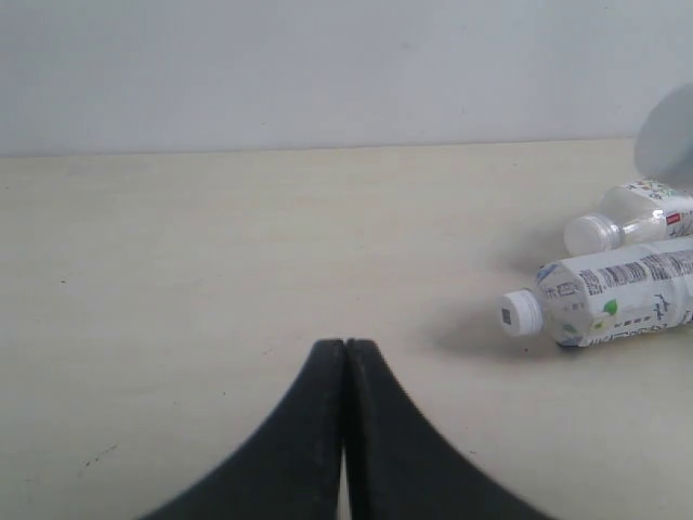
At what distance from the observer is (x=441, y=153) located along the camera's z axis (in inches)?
26.42

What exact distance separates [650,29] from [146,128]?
61.7 cm

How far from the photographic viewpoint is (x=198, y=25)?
0.588 m

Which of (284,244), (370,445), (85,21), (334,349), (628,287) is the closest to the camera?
(370,445)

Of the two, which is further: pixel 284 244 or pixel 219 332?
pixel 284 244

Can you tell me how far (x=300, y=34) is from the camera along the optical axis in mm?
603

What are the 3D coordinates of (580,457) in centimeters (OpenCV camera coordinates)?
(13.1, 12.3, 29.9)

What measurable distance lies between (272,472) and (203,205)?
1.676ft

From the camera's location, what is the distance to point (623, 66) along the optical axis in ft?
2.190

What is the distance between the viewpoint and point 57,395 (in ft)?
1.140

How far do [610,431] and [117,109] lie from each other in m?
0.592

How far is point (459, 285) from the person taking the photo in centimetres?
43.5

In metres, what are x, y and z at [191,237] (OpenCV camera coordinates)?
(-0.144, 0.002, 0.501)

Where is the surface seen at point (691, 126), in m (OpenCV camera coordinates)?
(0.179, -0.057, 0.278)

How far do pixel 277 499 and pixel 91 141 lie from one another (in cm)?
67.8

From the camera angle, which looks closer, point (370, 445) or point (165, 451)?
point (370, 445)

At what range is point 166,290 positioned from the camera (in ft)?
1.428

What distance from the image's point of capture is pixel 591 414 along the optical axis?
324 mm

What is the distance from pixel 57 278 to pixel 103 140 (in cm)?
25.7

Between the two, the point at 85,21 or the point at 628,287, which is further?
the point at 85,21

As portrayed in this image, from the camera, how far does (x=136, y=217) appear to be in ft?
1.759

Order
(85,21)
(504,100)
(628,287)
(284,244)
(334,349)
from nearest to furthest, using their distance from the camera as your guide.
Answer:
(334,349) → (628,287) → (284,244) → (85,21) → (504,100)

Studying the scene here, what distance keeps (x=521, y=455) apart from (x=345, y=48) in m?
0.474
